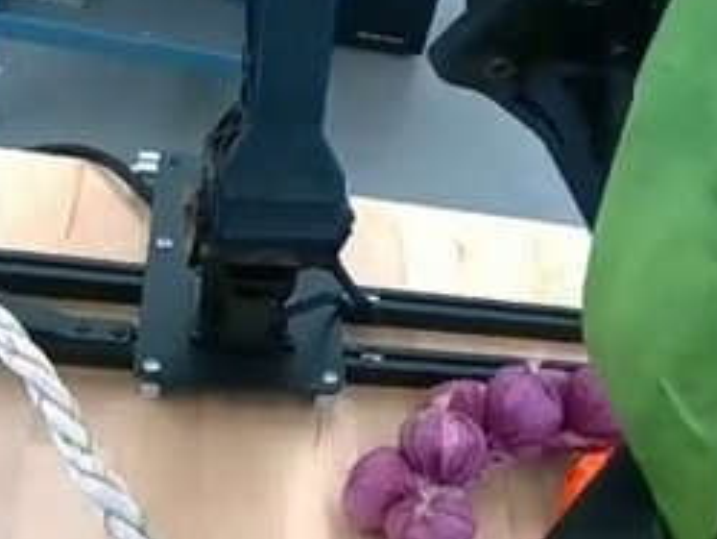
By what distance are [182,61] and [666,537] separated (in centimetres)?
215.5

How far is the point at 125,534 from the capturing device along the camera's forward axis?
28.3 centimetres

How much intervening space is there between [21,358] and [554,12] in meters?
0.22

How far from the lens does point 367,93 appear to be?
7.843ft

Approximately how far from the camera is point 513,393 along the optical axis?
566 mm

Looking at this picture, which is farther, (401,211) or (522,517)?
(401,211)

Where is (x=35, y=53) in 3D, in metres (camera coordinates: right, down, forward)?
(-0.666, -0.457, 2.227)

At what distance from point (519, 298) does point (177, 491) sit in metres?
0.30

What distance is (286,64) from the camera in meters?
0.51

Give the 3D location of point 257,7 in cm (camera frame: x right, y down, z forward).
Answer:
(-4.6, -13.1, 50.0)

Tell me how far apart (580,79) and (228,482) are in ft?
1.53

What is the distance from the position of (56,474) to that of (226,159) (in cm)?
20.0

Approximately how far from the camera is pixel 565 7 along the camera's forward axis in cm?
13.4

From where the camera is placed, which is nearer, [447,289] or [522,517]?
[522,517]

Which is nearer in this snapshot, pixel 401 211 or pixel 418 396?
pixel 418 396

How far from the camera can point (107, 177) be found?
0.73 m

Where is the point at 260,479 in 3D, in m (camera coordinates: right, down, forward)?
(-0.055, 0.126, 0.574)

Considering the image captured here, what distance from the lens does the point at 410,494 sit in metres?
0.52

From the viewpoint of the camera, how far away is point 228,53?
2164mm

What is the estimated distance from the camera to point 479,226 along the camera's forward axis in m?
0.78

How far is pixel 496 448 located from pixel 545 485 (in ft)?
0.17
